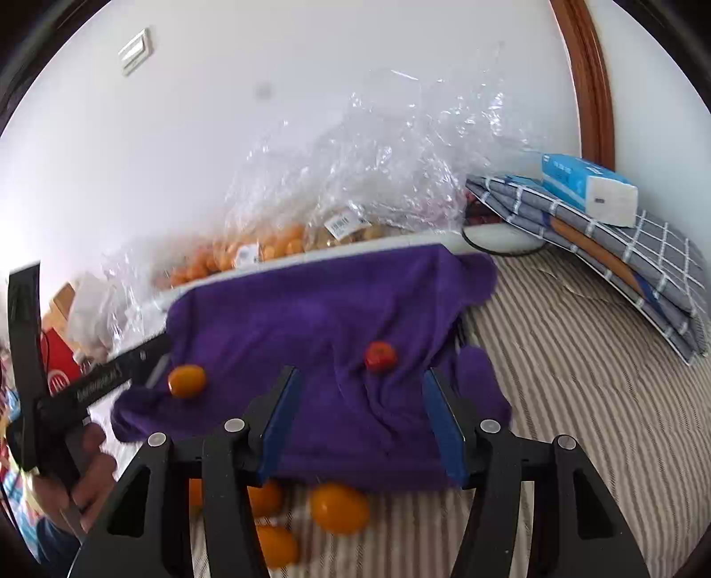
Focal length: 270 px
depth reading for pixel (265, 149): 37.1 cm
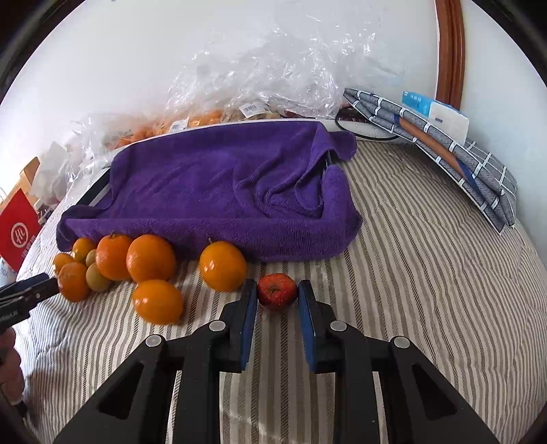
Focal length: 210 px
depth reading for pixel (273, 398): 9.0 cm
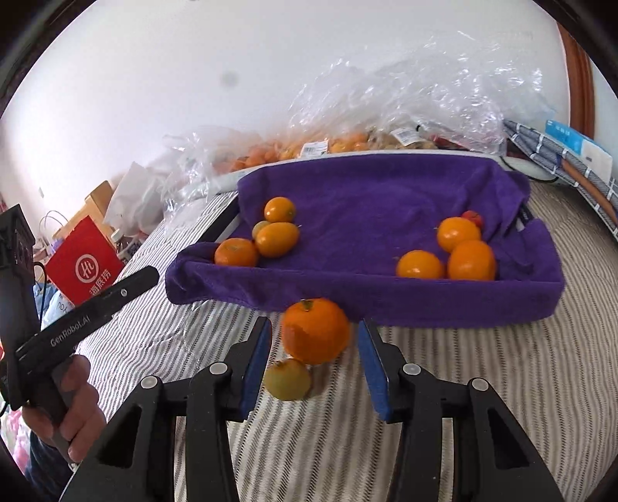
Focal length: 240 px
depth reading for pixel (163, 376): 16.1 cm
